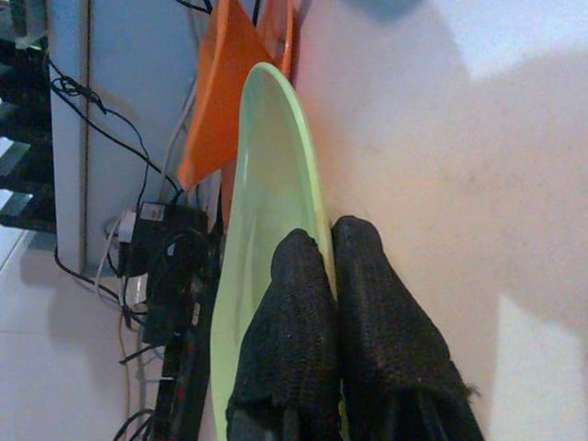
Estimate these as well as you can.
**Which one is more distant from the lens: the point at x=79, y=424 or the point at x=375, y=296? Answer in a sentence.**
That would be the point at x=79, y=424.

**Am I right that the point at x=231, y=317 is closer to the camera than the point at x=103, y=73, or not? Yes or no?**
yes

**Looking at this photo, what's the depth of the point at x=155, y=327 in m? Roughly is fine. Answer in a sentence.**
The camera is 0.41 m from the point at x=155, y=327.

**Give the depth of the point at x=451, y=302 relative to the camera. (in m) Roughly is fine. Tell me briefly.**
0.10 m, roughly.

